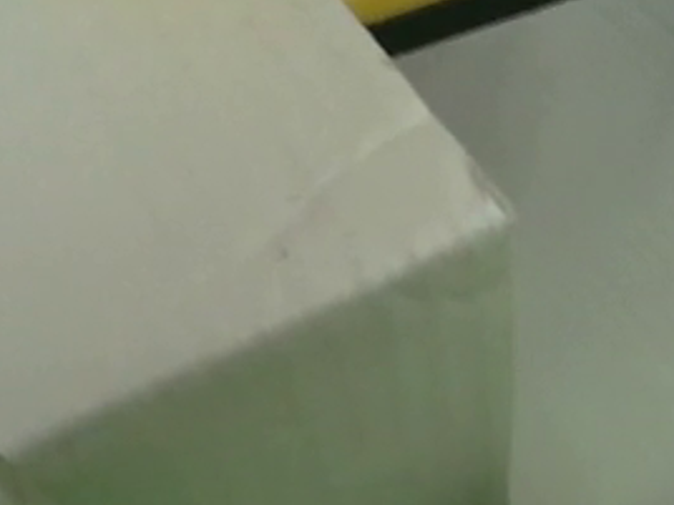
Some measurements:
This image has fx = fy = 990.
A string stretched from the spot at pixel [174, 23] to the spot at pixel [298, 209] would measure 1 inch.
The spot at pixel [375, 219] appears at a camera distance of 3 inches.
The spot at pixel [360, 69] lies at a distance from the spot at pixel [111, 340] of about 1 inch.
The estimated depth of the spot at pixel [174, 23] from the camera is 3 inches.
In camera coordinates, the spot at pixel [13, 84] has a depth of 3 inches.
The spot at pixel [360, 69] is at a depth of 3 inches.
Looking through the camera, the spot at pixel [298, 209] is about 3 inches away.
